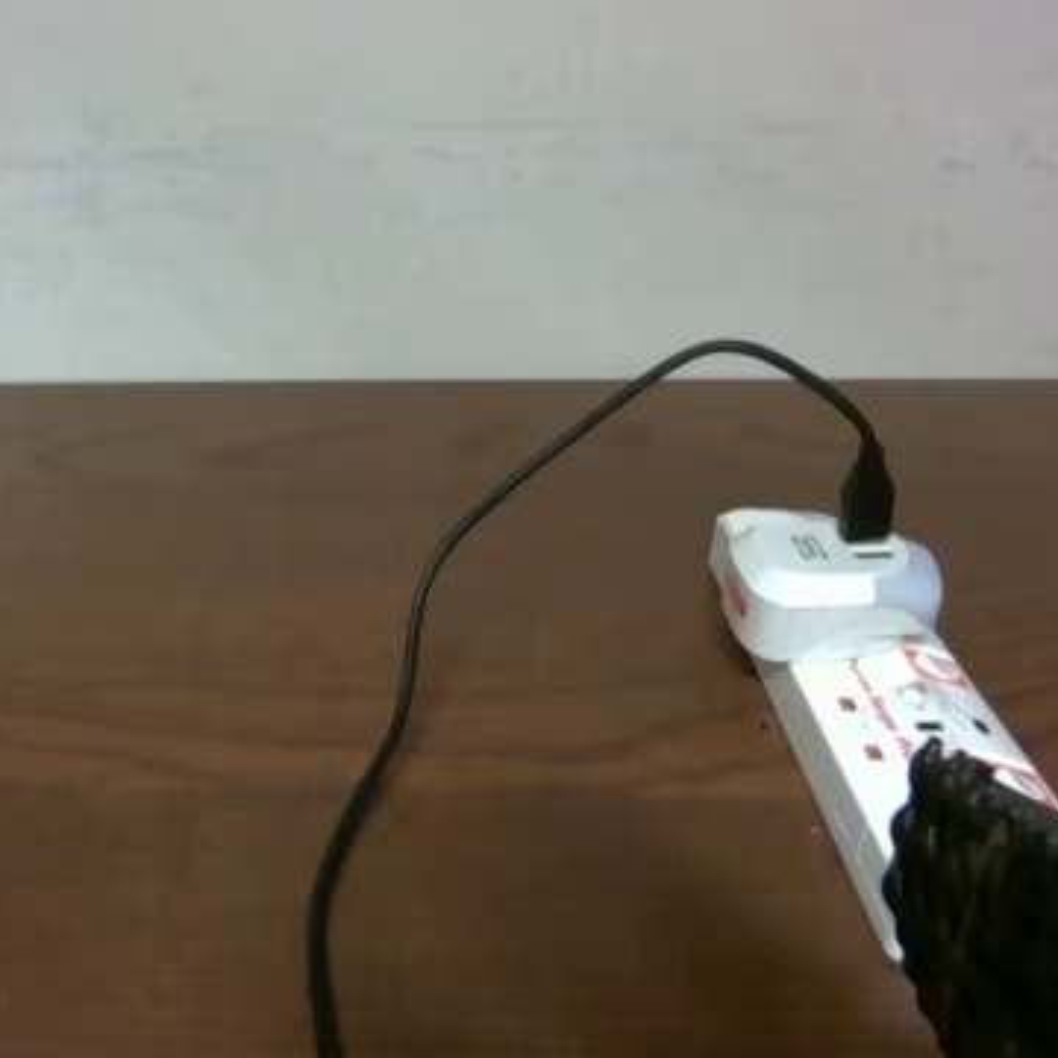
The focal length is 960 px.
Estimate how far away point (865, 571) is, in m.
0.320
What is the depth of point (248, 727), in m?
0.347
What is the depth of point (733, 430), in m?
0.538
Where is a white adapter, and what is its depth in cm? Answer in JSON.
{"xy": [833, 603], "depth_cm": 31.8}
